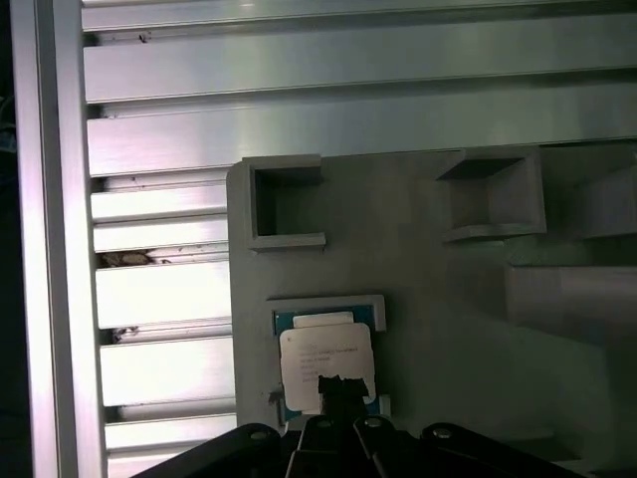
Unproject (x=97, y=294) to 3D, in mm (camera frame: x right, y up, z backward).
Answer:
(-115, -26, -204)

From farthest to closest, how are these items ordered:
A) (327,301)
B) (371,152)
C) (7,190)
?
1. (7,190)
2. (371,152)
3. (327,301)

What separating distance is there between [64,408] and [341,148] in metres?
0.20

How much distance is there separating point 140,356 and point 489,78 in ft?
0.78

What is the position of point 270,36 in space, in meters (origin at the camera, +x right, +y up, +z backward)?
(-0.026, 0.112, -0.212)

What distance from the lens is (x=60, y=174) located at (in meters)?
0.21

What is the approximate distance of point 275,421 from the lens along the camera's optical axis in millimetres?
187

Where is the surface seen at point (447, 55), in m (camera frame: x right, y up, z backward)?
(0.071, 0.103, -0.214)

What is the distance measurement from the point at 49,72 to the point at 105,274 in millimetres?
113

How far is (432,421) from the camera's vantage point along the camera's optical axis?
199mm

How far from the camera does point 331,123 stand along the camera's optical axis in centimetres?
21.0

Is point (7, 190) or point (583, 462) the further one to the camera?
point (7, 190)

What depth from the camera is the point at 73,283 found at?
0.668 ft

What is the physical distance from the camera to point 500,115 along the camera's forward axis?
0.697 ft

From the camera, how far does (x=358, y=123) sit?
21.0cm

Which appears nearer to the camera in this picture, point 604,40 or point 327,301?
point 327,301

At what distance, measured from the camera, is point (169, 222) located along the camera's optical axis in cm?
20.7

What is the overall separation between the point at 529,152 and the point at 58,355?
247mm

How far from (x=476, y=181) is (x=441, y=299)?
0.06 meters

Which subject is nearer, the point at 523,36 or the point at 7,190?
the point at 523,36

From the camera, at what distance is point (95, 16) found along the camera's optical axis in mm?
210

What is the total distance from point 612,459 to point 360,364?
14.3 cm

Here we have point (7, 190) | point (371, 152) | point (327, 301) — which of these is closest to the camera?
point (327, 301)
